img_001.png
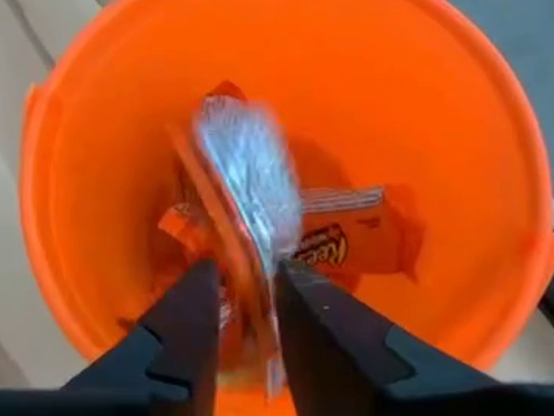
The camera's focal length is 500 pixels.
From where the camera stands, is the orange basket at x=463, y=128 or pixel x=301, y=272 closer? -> Pixel x=301, y=272
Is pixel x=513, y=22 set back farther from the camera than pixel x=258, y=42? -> Yes
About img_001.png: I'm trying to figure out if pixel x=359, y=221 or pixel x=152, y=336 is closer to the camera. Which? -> Pixel x=152, y=336
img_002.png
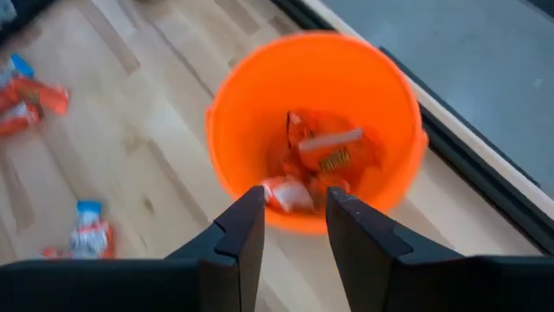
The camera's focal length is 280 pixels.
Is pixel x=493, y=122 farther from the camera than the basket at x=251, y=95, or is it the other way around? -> Pixel x=493, y=122
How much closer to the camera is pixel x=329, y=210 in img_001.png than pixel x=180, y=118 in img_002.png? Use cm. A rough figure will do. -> 15 cm
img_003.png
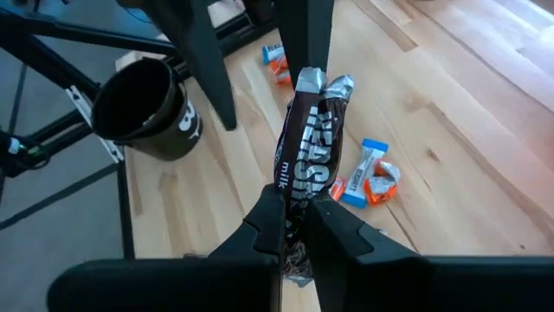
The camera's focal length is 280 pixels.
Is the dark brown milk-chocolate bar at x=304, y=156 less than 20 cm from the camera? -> Yes
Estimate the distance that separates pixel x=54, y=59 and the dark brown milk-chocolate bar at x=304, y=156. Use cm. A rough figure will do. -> About 53 cm
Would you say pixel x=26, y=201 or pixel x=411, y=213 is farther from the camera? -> Pixel x=26, y=201
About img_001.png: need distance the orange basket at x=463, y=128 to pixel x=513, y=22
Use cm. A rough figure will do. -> About 123 cm
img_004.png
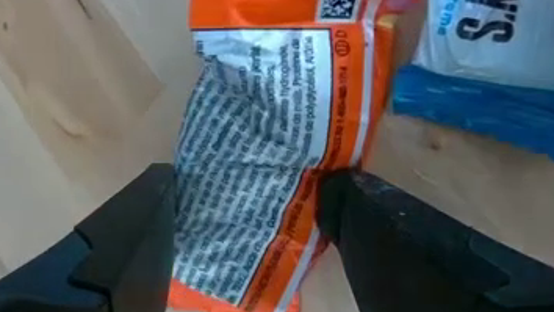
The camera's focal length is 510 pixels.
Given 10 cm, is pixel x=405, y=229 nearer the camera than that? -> Yes
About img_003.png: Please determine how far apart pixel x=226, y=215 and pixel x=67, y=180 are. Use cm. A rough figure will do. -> About 188 cm
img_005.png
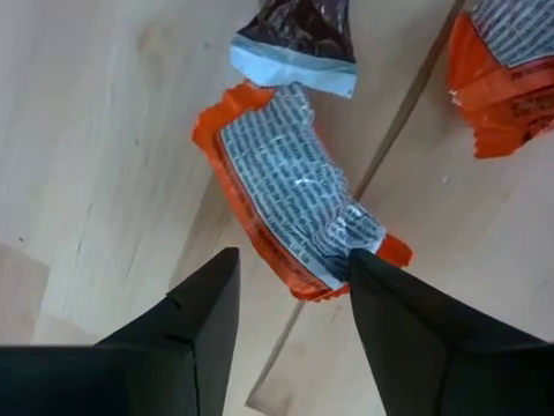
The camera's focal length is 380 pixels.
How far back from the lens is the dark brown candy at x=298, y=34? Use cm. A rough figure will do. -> About 9 cm
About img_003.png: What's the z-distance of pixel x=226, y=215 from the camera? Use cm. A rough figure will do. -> About 41 cm
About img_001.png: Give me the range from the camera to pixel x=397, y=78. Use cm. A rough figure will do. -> About 18 cm
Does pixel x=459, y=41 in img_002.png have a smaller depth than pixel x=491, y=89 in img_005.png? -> No
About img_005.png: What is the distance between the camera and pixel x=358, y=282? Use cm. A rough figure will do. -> About 9 cm
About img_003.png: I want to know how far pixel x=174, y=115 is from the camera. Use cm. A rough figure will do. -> About 42 cm
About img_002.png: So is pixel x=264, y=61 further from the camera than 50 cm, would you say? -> No
